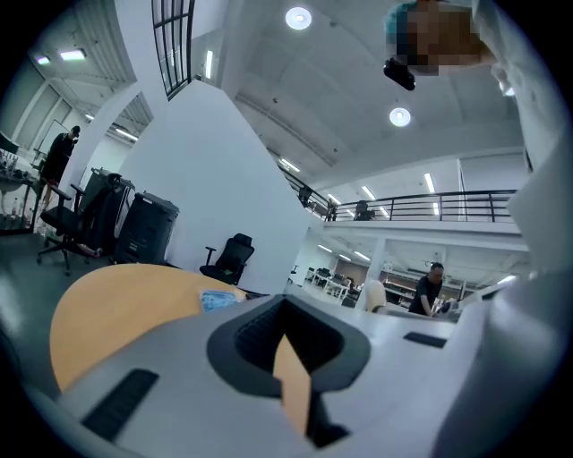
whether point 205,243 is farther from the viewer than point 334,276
no
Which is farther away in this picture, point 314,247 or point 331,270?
point 331,270
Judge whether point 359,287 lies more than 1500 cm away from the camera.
no
